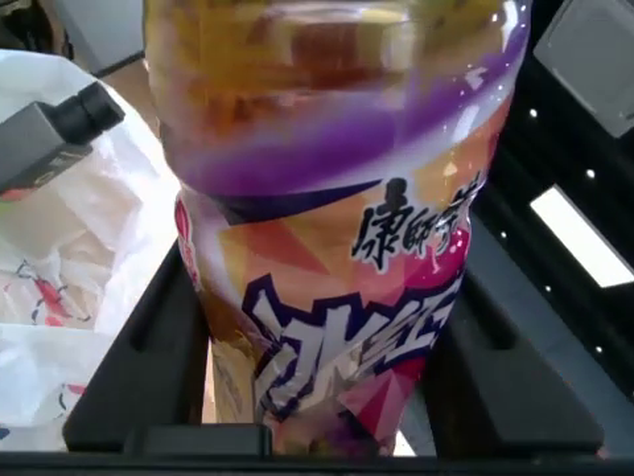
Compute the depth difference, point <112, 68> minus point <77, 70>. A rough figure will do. approx. 19 cm
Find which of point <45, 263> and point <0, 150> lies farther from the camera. point <45, 263>
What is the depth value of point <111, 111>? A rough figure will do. approx. 33 cm
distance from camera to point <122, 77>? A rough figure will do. approx. 61 cm
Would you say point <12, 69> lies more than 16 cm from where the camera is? yes
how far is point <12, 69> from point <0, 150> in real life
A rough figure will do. approx. 8 cm
